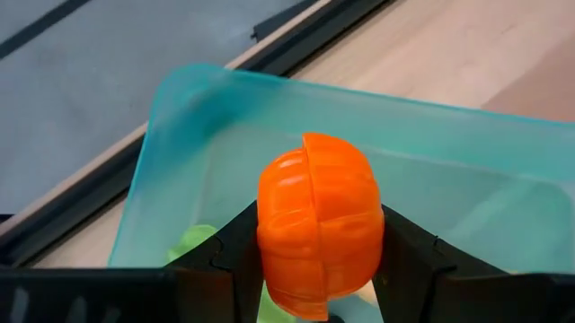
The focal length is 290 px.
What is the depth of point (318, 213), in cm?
7.5
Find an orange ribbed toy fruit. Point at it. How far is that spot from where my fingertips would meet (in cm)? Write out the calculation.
Where the fingertips would meet: pixel (317, 215), depth ~ 11.0 cm
Orange ribbed toy fruit: pixel (320, 223), depth ~ 7.4 cm
Forward = object depth - fingertip depth = 7.4 - 11.0 = -3.6 cm
Right of the fingertips ~ -0.2 cm
Down from the fingertips ~ -0.4 cm
Distance = sqrt(forward**2 + right**2 + down**2) = sqrt((-3.6)**2 + (-0.2)**2 + (-0.4)**2) = 3.6 cm
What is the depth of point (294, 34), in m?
0.196
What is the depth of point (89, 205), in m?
0.189
